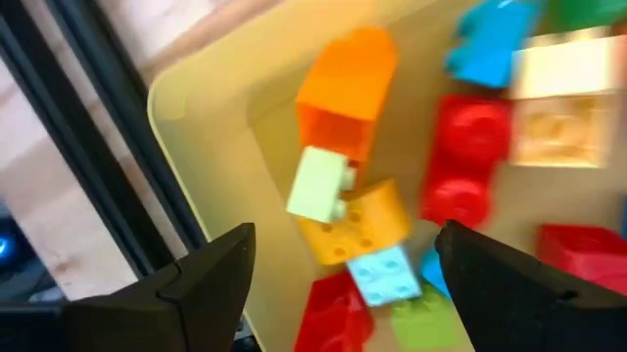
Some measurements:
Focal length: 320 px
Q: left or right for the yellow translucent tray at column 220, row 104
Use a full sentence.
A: In this image, the yellow translucent tray sits on the gripper's left.
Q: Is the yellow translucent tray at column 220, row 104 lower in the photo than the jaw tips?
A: No.
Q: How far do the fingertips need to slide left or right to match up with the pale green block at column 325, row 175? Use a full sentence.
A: To be in line with the pale green block at column 325, row 175, the fingertips should slide 6 mm left.
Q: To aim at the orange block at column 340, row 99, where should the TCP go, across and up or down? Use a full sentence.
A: The end effector points straight at the orange block at column 340, row 99 after shifting 1 mm left and 42 mm up.
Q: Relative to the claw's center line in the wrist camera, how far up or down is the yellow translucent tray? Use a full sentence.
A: Relative to where the jaws point in the wrist view, the yellow translucent tray is 32 mm up.
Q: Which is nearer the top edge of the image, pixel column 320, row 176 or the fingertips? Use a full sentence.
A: Pixel column 320, row 176 is closer to the top edge than the fingertips.
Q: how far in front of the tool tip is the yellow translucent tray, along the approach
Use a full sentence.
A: Counting only the direction the gripper points, the yellow translucent tray is ahead of the jaw tips by 105 mm.
